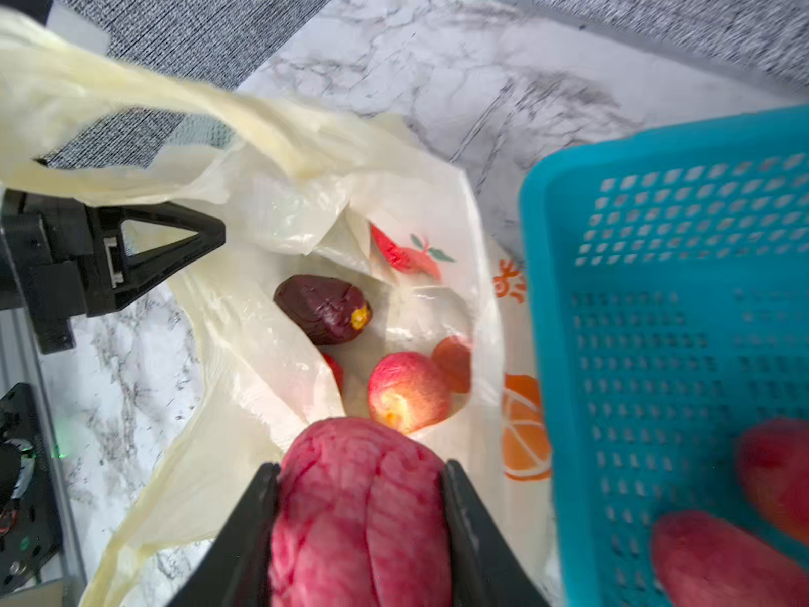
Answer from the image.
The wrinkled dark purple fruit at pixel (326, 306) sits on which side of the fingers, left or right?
Left.
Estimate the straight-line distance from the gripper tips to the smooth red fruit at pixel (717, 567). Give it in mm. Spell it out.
One hundred ninety-four millimetres.
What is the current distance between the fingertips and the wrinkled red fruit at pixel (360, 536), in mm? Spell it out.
Twenty-two millimetres.
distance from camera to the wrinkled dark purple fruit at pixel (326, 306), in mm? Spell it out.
Two hundred seventy-one millimetres.
